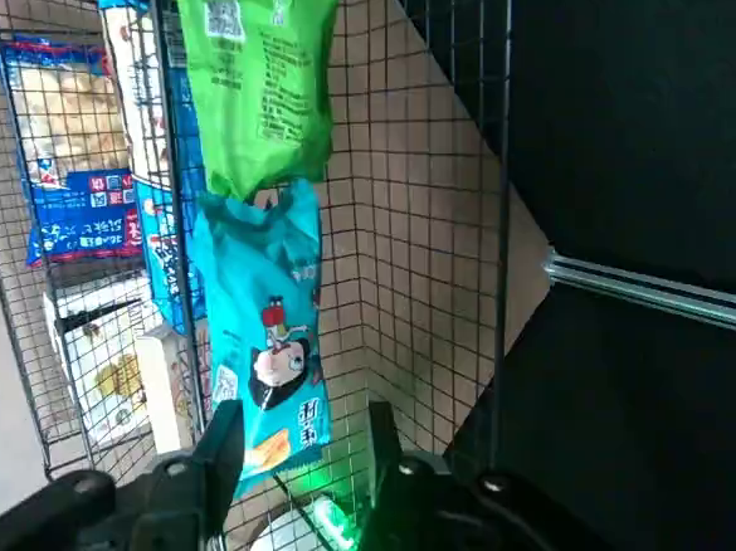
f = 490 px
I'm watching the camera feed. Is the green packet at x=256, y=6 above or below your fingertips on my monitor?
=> above
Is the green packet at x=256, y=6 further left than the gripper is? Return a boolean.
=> true
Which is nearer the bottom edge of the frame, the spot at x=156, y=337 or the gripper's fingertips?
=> the gripper's fingertips
